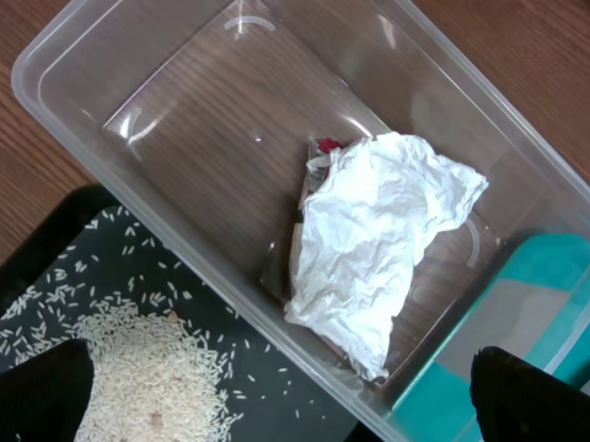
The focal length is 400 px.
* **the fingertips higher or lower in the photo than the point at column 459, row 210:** lower
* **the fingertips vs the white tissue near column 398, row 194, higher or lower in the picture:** lower
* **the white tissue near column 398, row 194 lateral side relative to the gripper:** right
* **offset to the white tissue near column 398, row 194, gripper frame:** 8.0 cm to the right, then 3.2 cm down, then 18.6 cm forward
